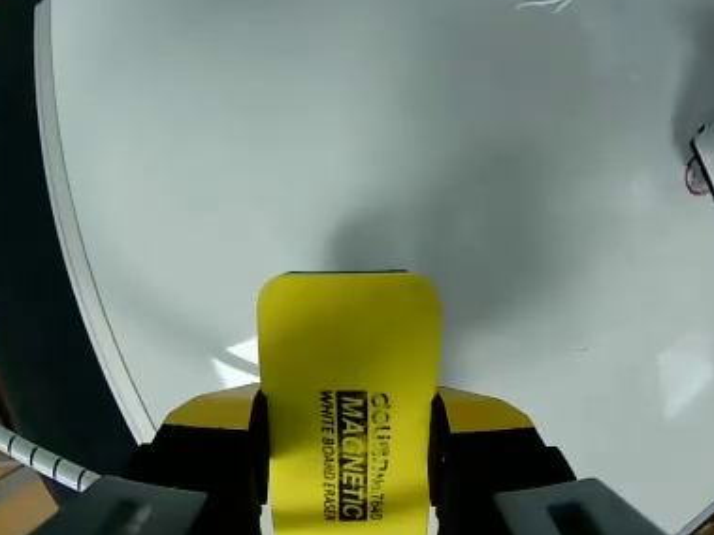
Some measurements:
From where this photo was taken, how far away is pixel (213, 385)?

0.18 m

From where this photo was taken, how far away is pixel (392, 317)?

0.10 m

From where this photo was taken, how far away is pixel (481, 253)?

0.17 m

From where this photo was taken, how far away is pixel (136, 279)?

0.18 m

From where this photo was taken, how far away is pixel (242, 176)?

0.17 m

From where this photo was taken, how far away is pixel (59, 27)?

0.17 m

